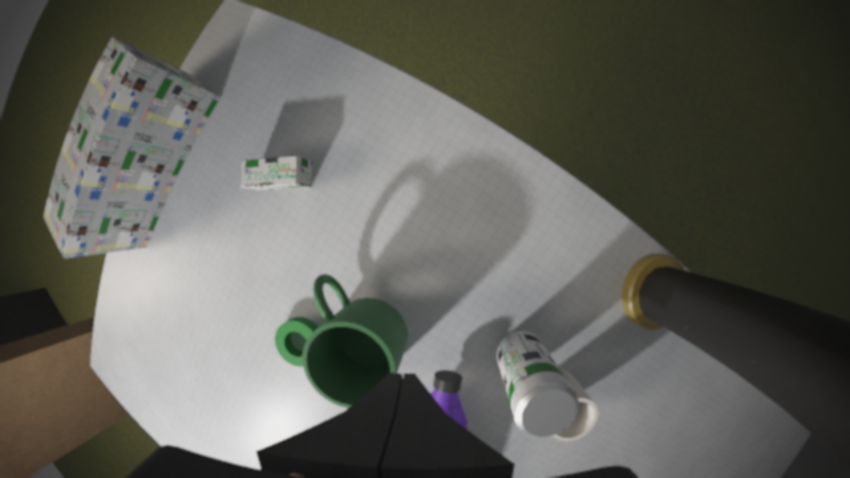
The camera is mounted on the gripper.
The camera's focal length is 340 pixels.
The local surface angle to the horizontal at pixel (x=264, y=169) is 0 degrees.
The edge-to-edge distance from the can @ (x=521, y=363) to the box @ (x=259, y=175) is 27 centimetres.
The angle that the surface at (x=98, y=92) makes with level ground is 0 degrees.
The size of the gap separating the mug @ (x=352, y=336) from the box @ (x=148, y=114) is 27 centimetres.
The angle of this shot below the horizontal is 84 degrees.
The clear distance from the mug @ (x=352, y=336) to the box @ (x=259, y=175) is 9 centimetres.
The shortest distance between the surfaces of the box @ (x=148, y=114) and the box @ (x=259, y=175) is 12 centimetres.
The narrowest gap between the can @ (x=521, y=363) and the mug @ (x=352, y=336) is 10 centimetres.
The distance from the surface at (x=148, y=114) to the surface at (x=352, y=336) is 35 centimetres.
